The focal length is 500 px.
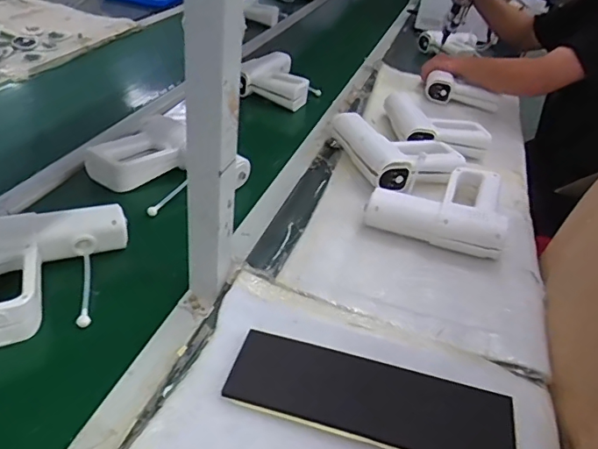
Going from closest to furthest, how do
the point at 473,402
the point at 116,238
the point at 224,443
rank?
the point at 224,443 → the point at 473,402 → the point at 116,238

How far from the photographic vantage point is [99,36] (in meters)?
1.371

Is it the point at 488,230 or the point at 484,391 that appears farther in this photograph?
the point at 488,230

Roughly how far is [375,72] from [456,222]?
0.847m

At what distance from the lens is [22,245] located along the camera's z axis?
61.1 cm

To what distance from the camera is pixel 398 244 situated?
0.741m

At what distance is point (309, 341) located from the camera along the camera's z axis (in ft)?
1.913

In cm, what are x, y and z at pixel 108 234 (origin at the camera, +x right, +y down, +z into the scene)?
(-25.6, 1.4, 66.7)

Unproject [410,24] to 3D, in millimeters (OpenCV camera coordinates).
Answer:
(434, -777, 1927)

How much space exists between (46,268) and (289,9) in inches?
71.57

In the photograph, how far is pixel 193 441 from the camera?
47.8 cm

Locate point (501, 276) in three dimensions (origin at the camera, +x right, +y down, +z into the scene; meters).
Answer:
(0.288, 0.074, 0.704)

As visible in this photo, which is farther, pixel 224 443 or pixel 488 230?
pixel 488 230

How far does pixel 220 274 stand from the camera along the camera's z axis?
0.623 metres

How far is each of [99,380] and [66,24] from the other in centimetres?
113.7

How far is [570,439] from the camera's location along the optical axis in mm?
539

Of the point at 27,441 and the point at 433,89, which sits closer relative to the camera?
the point at 27,441

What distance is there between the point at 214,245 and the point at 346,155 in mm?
465

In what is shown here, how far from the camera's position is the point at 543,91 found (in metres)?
1.178

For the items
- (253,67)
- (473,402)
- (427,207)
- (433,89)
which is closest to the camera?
(473,402)

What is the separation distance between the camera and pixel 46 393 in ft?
2.057

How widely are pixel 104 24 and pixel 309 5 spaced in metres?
0.967

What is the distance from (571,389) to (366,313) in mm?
257
